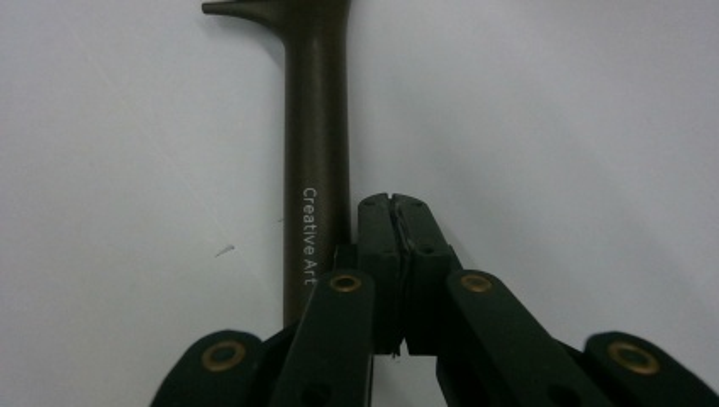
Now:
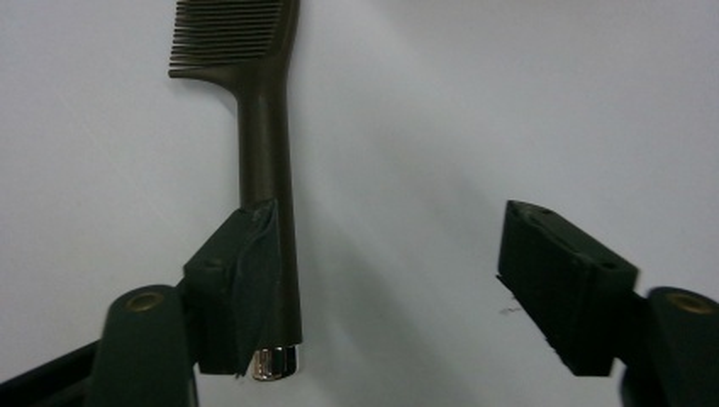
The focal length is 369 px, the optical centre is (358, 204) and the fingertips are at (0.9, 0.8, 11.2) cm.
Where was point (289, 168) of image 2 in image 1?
[346, 133]
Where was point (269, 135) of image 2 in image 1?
[324, 89]
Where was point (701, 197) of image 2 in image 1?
out of view
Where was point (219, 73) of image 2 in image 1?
[264, 10]
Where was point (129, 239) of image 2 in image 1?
[149, 211]
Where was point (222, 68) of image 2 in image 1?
[268, 3]
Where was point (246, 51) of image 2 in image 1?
out of view
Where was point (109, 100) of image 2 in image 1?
[130, 39]
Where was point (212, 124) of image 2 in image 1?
[252, 74]
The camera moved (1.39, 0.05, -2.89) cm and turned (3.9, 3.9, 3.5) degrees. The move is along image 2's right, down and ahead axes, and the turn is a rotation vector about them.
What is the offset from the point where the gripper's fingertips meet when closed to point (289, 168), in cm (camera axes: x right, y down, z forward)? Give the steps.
Match in image 1: (346, 133)
Lens distortion: small
Corrected for the turn = (346, 133) rotated by (-3.9, -3.9, -3.5) degrees = (317, 160)
Shift in x = 317 - 289 = 28 px
Pixels from centre = 317 - 358 = -41 px
Depth = (focal length * move right - pixels from centre * move ahead) / shift = (369 * 1.39 - (-41) * (-2.89)) / 28 = (512.91 - 118.49) / 28 = 394.42 / 28 = 14.1 cm
Right of the camera = (x - centre x) * depth / focal length = (289 - 358) * 14.1 / 369 = -2.6 cm
Down from the camera = (y - centre y) * depth / focal length = (168 - 204) * 14.1 / 369 = -1.4 cm
From the fingertips = (right, down, depth) - fingertips = (-2.6, -1.4, 14.1) - (0.9, 0.8, 11.2) = (-3.5, -2.2, 2.9) cm
If I closed now, would that point be between the fingertips? no
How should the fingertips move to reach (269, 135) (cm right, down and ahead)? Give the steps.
Match in image 1: (324, 89)
Lens distortion: small
Corrected for the turn = (324, 89) rotated by (-3.9, -3.9, -3.5) degrees = (293, 118)
Shift in x = 293 - 269 = 24 px
Pixels from centre = 293 - 358 = -65 px
Depth = (focal length * move right - pixels from centre * move ahead) / shift = (369 * 1.39 - (-65) * (-2.89)) / 24 = (512.91 - 187.85) / 24 = 325.06 / 24 = 13.5 cm
Right of the camera = (x - centre x) * depth / focal length = (269 - 358) * 13.5 / 369 = -3.3 cm
Down from the camera = (y - centre y) * depth / focal length = (135 - 204) * 13.5 / 369 = -2.5 cm
From the fingertips = (right, down, depth) - fingertips = (-3.3, -2.5, 13.5) - (0.9, 0.8, 11.2) = (-4.2, -3.3, 2.3) cm
If I closed now, would that point be between the fingertips? no
